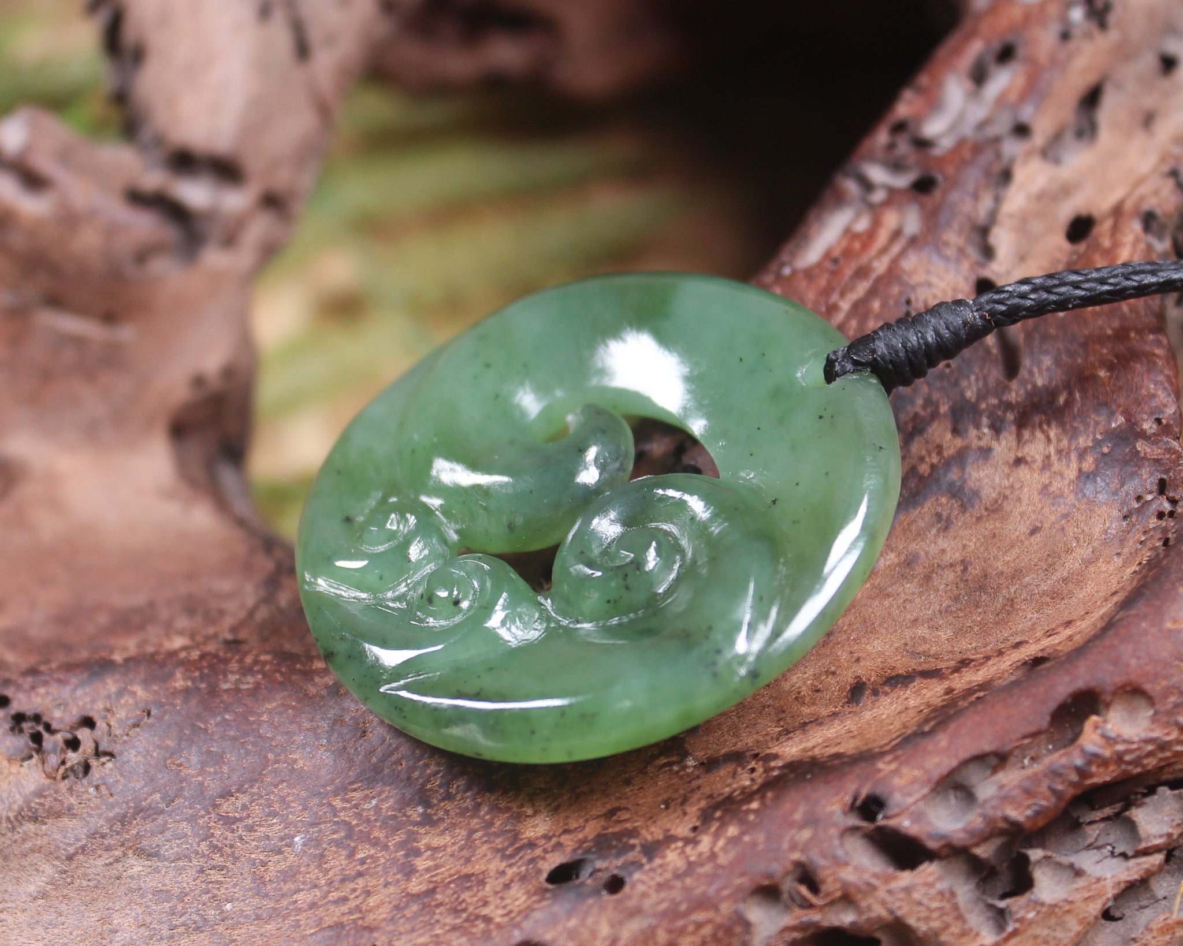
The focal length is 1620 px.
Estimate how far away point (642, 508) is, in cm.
10.5
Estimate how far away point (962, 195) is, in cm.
12.2
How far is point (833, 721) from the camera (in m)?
0.105
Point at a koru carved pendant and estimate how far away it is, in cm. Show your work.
Pixel: (624, 543)
Edges: (316, 633), (884, 401)
Apparent span = sqrt((884 - 316)**2 + (633 - 401)**2) = 614 px
Real span ~ 4.0 cm
Distance = focal length * real span / apparent span = 1620 * 4.0 / 614 = 10.6 cm
